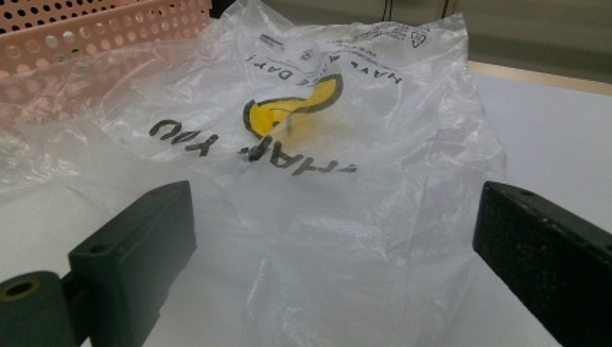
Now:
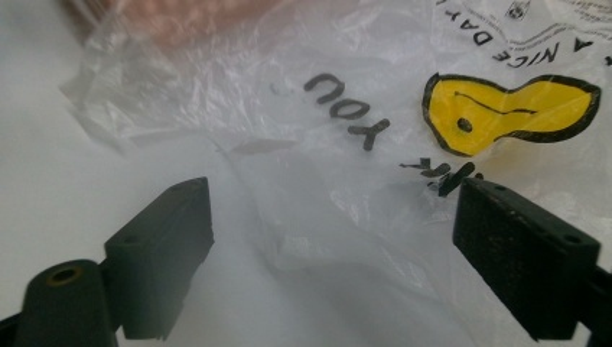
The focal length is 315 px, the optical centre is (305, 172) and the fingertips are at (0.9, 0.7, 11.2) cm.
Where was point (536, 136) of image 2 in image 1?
[309, 109]
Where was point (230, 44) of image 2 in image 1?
[78, 117]
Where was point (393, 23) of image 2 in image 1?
[217, 79]
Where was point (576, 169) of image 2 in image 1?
[342, 123]
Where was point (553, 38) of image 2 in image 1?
[323, 61]
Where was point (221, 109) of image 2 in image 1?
[73, 163]
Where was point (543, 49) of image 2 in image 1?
[322, 70]
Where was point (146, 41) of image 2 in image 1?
out of view
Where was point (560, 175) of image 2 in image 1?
[334, 129]
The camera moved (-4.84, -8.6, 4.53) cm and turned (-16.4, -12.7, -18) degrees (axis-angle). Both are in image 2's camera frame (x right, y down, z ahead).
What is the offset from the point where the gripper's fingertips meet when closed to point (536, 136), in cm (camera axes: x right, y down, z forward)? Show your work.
In image 1: (309, 109)
Lens distortion: small
Corrected for the turn = (309, 109) rotated by (16.4, 12.7, 18) degrees = (422, 20)
Disparity in y = 20 − 136 = -116 px
Pixels from centre = 20 − 172 = -152 px
Depth = (focal length × move down − pixels from centre × move ahead) / disparity = (315 × (-8.6) − (-152) × 4.53) / (-116) = (-2709 − (-688.56)) / (-116) = -2020.44 / (-116) = 17.4 cm
Right of the camera = (x − centre x) × depth / focal length = (536 − 305) × 17.4 / 315 = 12.8 cm
Down from the camera = (y − centre y) × depth / focal length = (136 − 172) × 17.4 / 315 = -2.0 cm
From the fingertips = (right, down, depth) − fingertips = (12.8, -2.0, 17.4) − (0.9, 0.7, 11.2) = (11.9, -2.7, 6.2) cm
Between the fingers? no
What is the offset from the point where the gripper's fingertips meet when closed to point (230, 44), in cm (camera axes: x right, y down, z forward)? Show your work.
In image 1: (78, 117)
Lens distortion: small
Corrected for the turn = (78, 117) rotated by (16.4, 12.7, 18) degrees = (191, -29)
Disparity in y = -29 − 44 = -73 px
Pixels from centre = -29 − 172 = -201 px
Depth = (focal length × move down − pixels from centre × move ahead) / disparity = (315 × (-8.6) − (-201) × 4.53) / (-73) = (-2709 − (-910.53)) / (-73) = -1798.47 / (-73) = 24.6 cm
Right of the camera ≈ -5.9 cm
Down from the camera ≈ -10.2 cm
From the fingertips = (right, down, depth) − fingertips = (-5.9, -10.2, 24.6) − (0.9, 0.7, 11.2) = (-6.8, -10.9, 13.4) cm
Between the fingers? no
